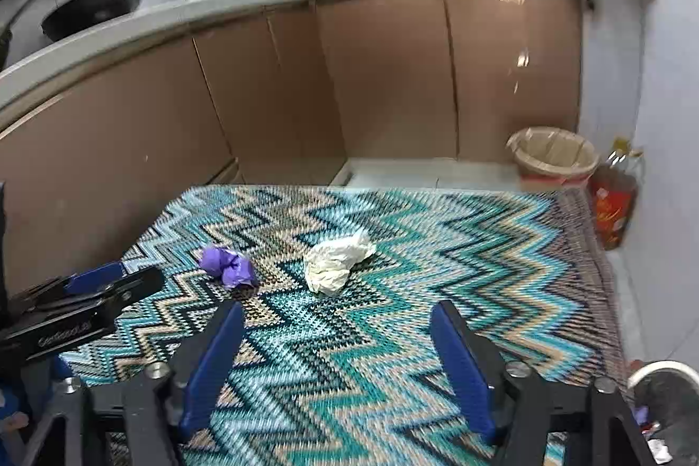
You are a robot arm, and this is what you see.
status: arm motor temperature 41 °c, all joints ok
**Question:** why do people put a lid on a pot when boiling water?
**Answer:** the lid keeps the heat in, so the water boils faster.

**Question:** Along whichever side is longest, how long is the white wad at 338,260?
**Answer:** 7.2 cm.

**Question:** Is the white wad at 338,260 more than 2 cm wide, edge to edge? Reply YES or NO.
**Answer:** YES.

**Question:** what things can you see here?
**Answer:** a purple crumpled scrap, a white crumpled wad, a patterned cloth, gripper parts, brown cabinets, bins and bottles.

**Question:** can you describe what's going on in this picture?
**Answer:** a robot's gripper with dark blue pads is reaching over a zigzag-patterned cloth that has a crumpled purple piece and a crumpled white piece on it. another black and blue gripper pokes in from the left. behind are brown cabinets, with a bin and some bottles off to the right.

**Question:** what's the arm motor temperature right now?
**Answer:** the arm motor is at 41 °c.

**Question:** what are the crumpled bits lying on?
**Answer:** they're on a woven cloth with a teal, black and cream zigzag pattern.

